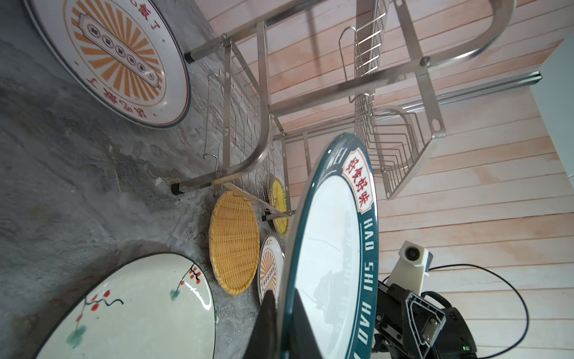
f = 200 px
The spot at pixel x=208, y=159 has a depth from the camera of 37.1cm.
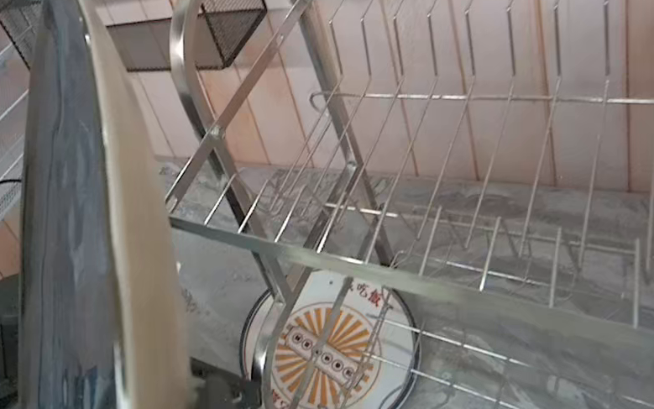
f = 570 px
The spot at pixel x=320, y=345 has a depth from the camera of 63.6cm.
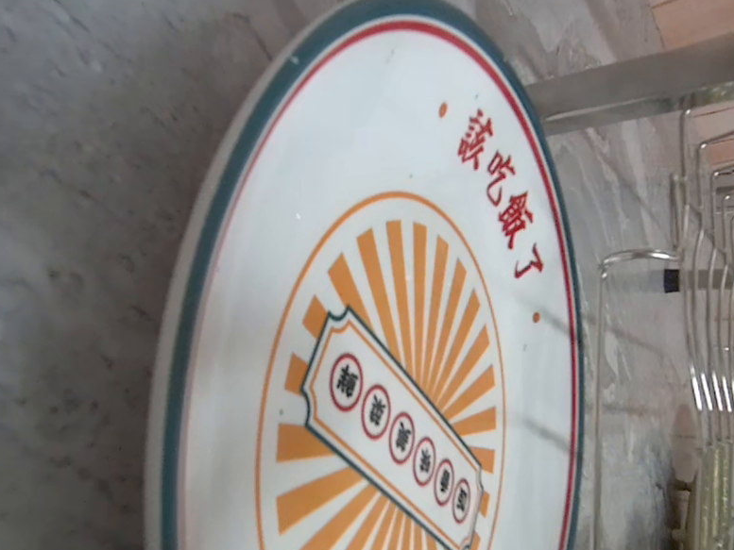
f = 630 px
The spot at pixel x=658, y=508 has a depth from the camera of 42.8cm.
